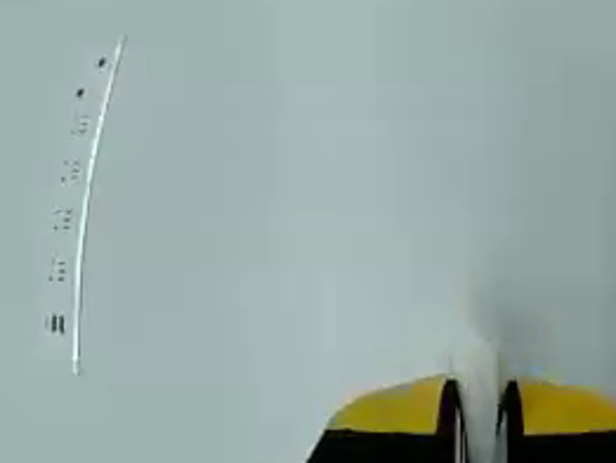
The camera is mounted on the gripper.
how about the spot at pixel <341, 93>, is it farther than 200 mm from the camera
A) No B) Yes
B
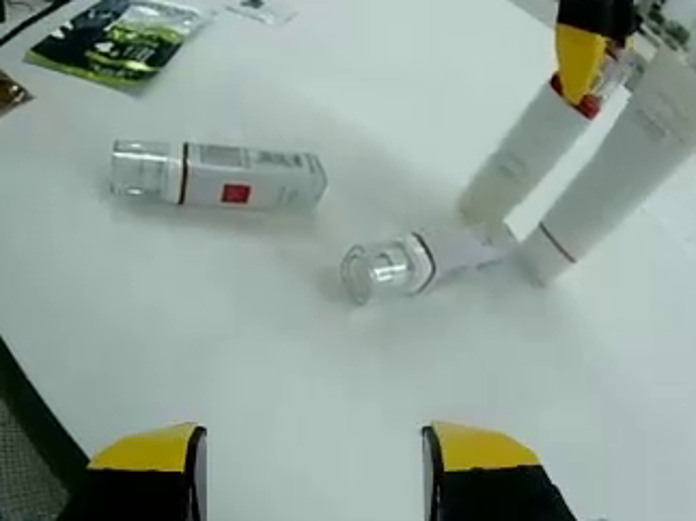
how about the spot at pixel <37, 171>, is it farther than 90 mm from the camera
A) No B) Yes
B
